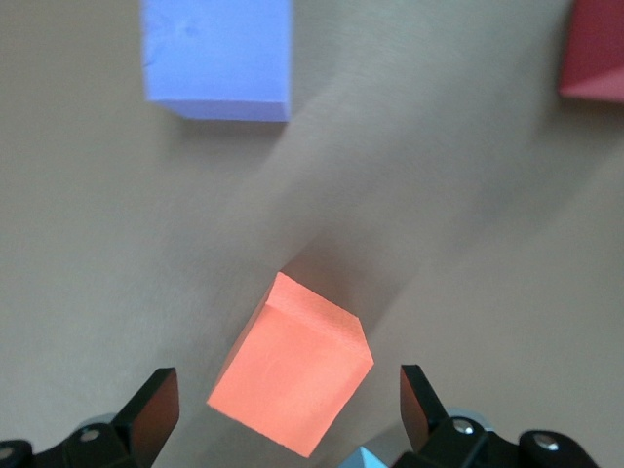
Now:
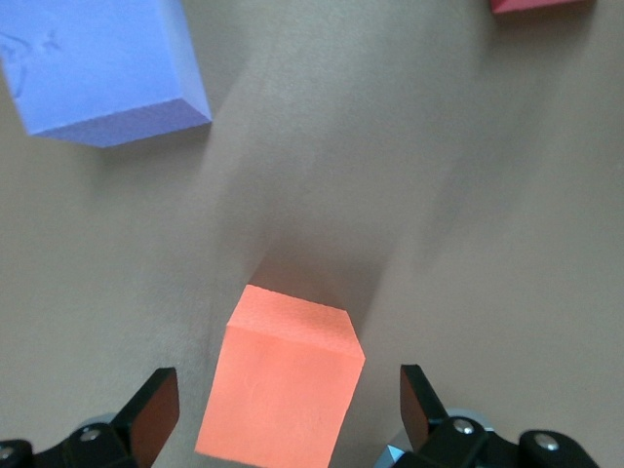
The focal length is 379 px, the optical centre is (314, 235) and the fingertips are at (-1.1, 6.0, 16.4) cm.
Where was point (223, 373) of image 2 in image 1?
[249, 343]
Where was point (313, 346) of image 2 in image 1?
[332, 341]
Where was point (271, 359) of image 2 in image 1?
[294, 342]
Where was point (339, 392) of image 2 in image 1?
[343, 386]
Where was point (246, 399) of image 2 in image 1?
[262, 371]
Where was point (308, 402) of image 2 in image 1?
[315, 387]
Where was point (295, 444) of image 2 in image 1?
[294, 420]
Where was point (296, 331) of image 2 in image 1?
[319, 325]
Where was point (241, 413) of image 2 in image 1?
[255, 382]
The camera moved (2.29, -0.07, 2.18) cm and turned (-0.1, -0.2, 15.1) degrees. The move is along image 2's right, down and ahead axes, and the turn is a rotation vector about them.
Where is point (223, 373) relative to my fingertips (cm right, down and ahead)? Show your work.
Match in image 1: (249, 343)
Lens distortion: small
Without the rotation = (249, 343) rotated by (0.1, 0.2, -15.1) degrees = (281, 355)
Parallax in x = 281 − 223 = 58 px
Pixels from centre = 281 − 314 = -33 px
Depth = (focal length × move right − pixels from centre × move ahead) / parallax = (379 × 2.29 − (-33) × 2.18) / 58 = (867.91 − (-71.94)) / 58 = 939.85 / 58 = 16.2 cm
Right of the camera = (x − centre x) × depth / focal length = (223 − 314) × 16.2 / 379 = -3.9 cm
Down from the camera = (y − centre y) × depth / focal length = (373 − 235) × 16.2 / 379 = 5.9 cm
Offset = (right, down, depth) − fingertips = (-3.9, 5.9, 16.2) − (-1.1, 6.0, 16.4) = (-2.8, -0.1, -0.2) cm
Would closing now pinch that exact spot? maybe
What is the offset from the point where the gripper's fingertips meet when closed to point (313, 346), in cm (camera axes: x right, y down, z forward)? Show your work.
Match in image 1: (332, 341)
Lens distortion: small
Without the rotation = (332, 341) rotated by (0.1, 0.2, -15.1) degrees = (360, 332)
Parallax in x = 360 − 313 = 47 px
Pixels from centre = 360 − 314 = 46 px
Depth = (focal length × move right − pixels from centre × move ahead) / parallax = (379 × 2.29 − 46 × 2.18) / 47 = (867.91 − 100.28) / 47 = 767.63 / 47 = 16.3 cm
Right of the camera = (x − centre x) × depth / focal length = (313 − 314) × 16.3 / 379 = 0.0 cm
Down from the camera = (y − centre y) × depth / focal length = (346 − 235) × 16.3 / 379 = 4.8 cm
Offset = (right, down, depth) − fingertips = (0.0, 4.8, 16.3) − (-1.1, 6.0, 16.4) = (1.1, -1.2, -0.1) cm
Would closing now pinch that exact spot? maybe
